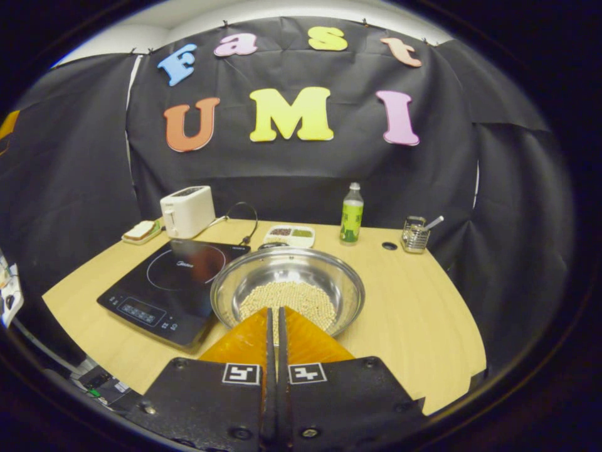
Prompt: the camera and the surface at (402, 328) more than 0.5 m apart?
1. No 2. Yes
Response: 1. No

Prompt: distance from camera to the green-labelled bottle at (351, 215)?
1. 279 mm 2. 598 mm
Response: 2. 598 mm

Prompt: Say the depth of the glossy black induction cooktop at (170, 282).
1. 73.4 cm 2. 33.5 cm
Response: 2. 33.5 cm

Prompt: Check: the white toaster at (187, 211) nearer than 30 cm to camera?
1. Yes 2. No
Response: 2. No

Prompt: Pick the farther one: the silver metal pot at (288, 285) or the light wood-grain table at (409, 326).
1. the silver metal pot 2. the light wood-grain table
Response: 1. the silver metal pot

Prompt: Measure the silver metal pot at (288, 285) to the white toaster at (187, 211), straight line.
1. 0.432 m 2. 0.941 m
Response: 1. 0.432 m

